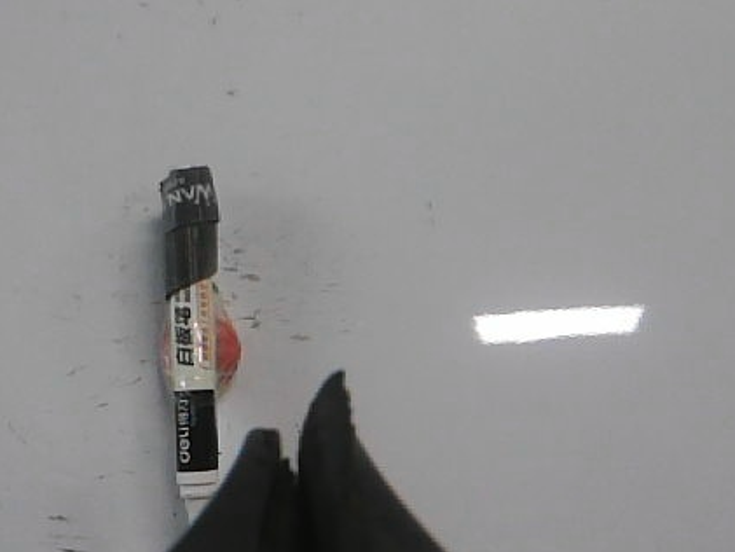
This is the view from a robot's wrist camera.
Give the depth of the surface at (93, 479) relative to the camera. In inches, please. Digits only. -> 12.4
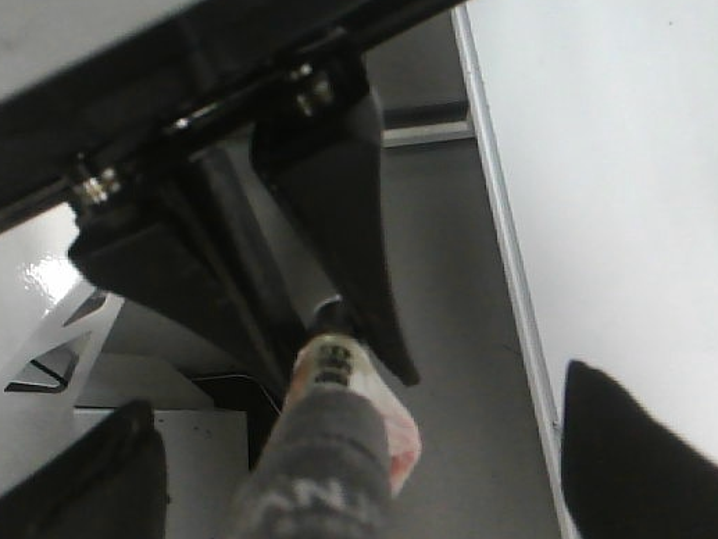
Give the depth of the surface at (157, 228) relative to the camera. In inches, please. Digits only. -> 5.0
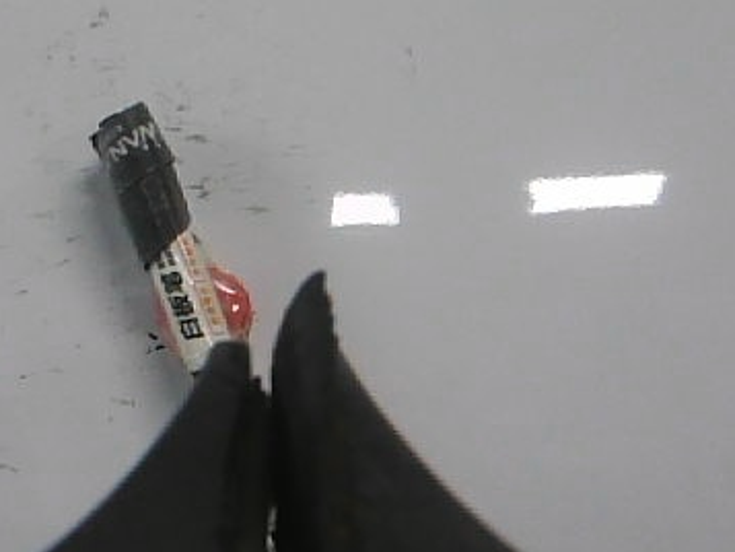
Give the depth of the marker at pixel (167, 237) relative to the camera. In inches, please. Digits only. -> 11.6
